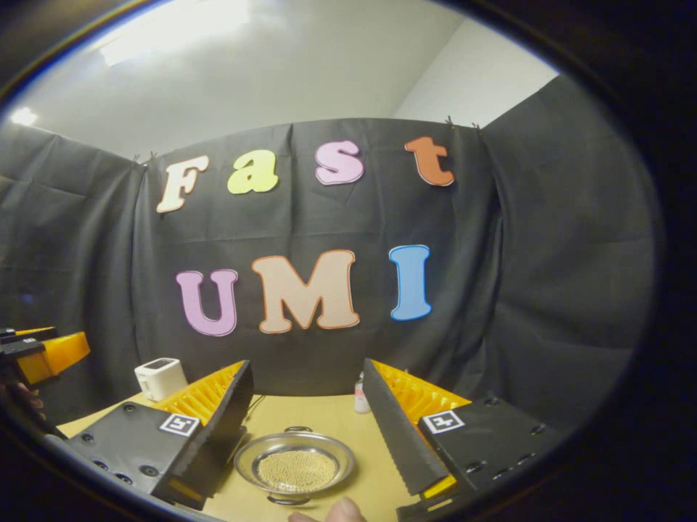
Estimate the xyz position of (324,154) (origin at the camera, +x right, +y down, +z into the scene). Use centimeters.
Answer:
(-8.0, -49.5, 85.8)

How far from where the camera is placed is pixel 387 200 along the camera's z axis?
2.784 feet

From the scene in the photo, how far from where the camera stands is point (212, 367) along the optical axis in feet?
2.320

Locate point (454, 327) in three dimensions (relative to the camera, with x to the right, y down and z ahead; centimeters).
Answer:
(43.6, 29.2, 82.8)

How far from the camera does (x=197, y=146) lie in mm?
792

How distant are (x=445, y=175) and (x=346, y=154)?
16.82 inches

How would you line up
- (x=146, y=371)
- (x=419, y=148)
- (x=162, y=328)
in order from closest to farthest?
(x=146, y=371), (x=162, y=328), (x=419, y=148)

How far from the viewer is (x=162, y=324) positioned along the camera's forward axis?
673mm

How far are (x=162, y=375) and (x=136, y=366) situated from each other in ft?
0.716

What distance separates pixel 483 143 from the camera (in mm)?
909

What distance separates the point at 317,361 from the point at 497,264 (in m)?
0.856

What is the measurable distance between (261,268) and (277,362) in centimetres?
41.2

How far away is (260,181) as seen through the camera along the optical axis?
815 millimetres

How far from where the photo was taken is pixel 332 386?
77.1cm

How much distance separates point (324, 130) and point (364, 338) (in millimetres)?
985

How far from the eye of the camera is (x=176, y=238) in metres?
0.731

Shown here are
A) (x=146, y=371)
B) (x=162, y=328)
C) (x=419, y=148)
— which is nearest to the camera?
(x=146, y=371)

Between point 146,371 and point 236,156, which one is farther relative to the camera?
point 236,156

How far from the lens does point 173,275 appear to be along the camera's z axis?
71.4 cm

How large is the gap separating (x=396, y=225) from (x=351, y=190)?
0.224 metres

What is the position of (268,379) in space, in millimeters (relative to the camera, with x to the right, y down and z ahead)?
(-291, 528, 755)

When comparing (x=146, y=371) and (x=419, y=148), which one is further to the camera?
(x=419, y=148)
